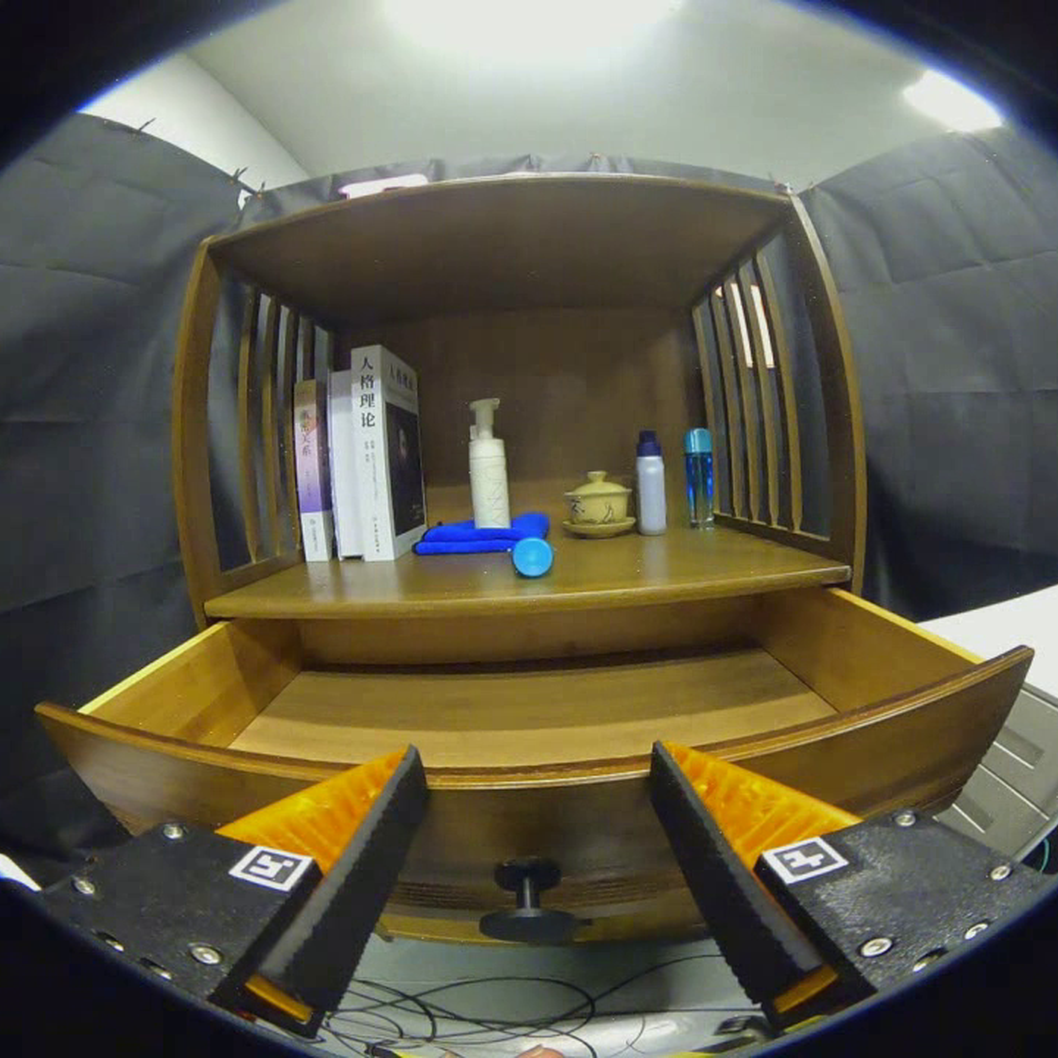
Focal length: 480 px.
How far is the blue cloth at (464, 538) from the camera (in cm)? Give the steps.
Physical size ≈ 15.4 cm
Opposite edges: (414, 546), (548, 527)
Apparent size = √((548 − 414)² + (546 − 527)²) = 135 px
Distance = focal length × physical size ÷ apparent size = 480 × 15.4 ÷ 135 = 54.8 cm
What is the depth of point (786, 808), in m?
0.09
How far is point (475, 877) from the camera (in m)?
0.13
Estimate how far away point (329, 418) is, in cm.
48.3
